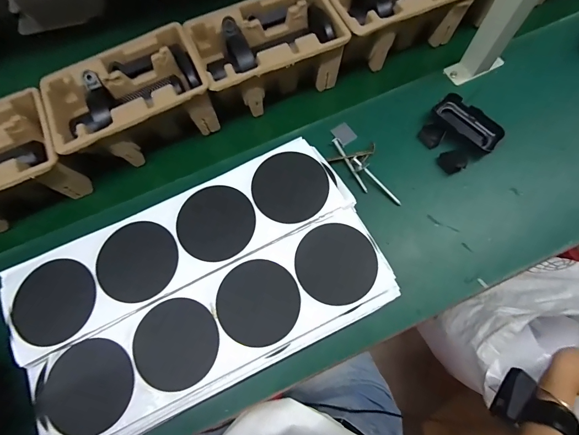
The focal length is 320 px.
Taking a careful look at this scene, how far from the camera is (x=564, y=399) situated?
42.8 centimetres

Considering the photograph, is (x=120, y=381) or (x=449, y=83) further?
(x=449, y=83)

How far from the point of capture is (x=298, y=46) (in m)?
0.465

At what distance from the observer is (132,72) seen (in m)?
0.488

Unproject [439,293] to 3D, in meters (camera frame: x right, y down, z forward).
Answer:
(0.206, 0.104, 0.438)

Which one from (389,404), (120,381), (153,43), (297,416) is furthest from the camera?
(389,404)

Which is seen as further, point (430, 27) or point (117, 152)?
point (430, 27)

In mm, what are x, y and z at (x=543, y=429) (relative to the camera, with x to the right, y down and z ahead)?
(321, 267, 401)

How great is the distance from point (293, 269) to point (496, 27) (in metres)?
0.455

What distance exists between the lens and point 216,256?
0.372 meters

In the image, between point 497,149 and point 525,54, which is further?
point 525,54

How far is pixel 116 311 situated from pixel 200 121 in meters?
0.301

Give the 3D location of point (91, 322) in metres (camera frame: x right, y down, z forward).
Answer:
(-0.222, 0.117, 0.357)

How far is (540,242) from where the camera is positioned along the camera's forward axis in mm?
447

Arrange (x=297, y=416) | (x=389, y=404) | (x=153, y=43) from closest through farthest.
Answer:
(x=297, y=416)
(x=153, y=43)
(x=389, y=404)

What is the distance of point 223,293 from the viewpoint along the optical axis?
1.215 feet

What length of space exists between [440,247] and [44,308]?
50.8cm

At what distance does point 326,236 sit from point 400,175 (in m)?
0.197

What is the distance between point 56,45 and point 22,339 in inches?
24.42

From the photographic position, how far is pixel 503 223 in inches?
18.24

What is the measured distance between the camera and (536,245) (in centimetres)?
44.6

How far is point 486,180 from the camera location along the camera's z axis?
48.9 centimetres

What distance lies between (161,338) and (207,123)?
32.7 cm
